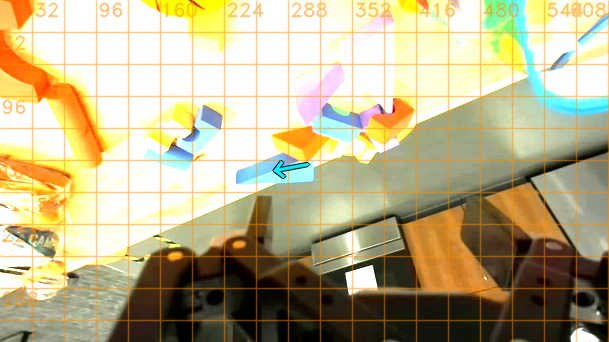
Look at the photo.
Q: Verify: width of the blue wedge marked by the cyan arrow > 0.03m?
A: Yes
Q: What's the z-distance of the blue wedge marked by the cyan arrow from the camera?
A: 0.640m
